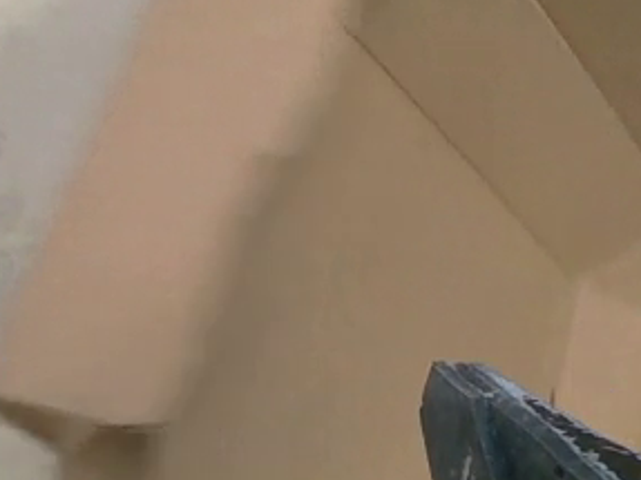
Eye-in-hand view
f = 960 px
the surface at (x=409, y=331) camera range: 38 cm
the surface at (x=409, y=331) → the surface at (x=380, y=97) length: 9 cm
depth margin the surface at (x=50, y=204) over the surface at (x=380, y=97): 9 cm
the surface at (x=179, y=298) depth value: 17 cm
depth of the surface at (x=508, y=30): 36 cm
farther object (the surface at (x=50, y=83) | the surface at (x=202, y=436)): the surface at (x=50, y=83)
